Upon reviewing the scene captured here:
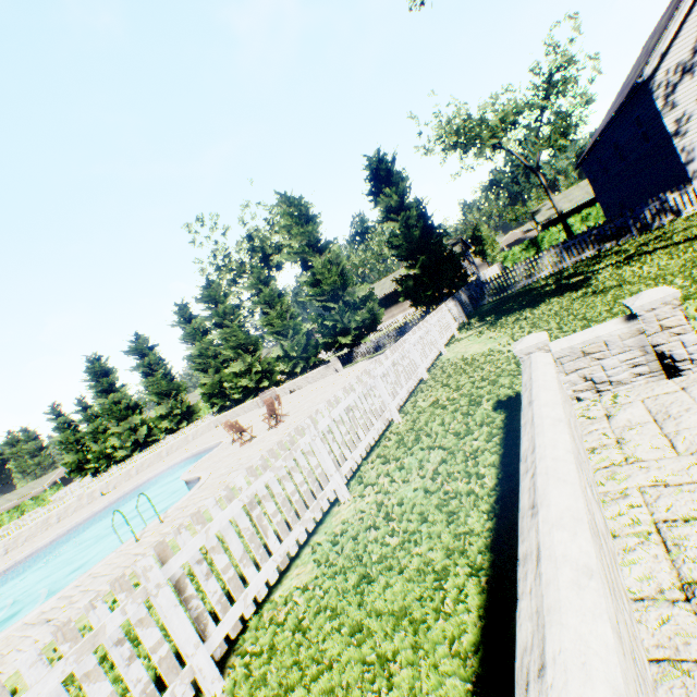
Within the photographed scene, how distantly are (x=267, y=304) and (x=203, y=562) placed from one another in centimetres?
2651

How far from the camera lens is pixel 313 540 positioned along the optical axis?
15.2ft

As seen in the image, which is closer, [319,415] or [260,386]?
[319,415]

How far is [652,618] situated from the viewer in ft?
6.55

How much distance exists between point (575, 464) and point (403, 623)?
1837 mm

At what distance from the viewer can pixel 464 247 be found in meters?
47.9

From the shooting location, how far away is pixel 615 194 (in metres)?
25.8

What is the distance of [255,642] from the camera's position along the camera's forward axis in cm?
343

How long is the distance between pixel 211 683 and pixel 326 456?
274 centimetres

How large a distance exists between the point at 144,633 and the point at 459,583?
265 centimetres

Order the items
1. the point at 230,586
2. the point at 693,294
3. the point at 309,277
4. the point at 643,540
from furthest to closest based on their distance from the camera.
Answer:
1. the point at 309,277
2. the point at 693,294
3. the point at 230,586
4. the point at 643,540

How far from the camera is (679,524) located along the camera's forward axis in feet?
7.97

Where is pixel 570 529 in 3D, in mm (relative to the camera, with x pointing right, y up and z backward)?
(1153, -943, -1812)

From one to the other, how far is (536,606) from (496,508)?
2.10 metres

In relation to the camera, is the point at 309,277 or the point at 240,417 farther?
the point at 240,417

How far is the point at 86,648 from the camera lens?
8.44ft

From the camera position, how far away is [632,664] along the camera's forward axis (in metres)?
1.52

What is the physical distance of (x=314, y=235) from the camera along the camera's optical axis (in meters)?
25.4

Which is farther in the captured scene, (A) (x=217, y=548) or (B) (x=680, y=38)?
(B) (x=680, y=38)

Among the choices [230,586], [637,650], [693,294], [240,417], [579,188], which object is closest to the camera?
[637,650]

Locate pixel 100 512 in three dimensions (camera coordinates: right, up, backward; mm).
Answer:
(-13452, -8899, -18922)

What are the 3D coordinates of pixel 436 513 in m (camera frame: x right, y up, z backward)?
(0.98, -1.85, -3.91)

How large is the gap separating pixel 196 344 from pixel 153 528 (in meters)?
25.4
